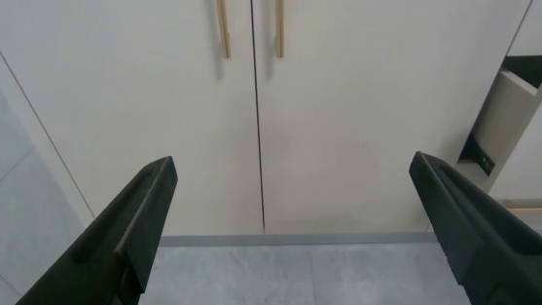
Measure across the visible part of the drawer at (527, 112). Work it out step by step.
True size ≈ 24.7 cm
Edge pixels: (527, 57), (527, 199)
Size in pixels = 199 - 57 = 142 px
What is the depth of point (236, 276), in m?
0.80
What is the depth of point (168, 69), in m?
0.49
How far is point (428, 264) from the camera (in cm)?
81.7
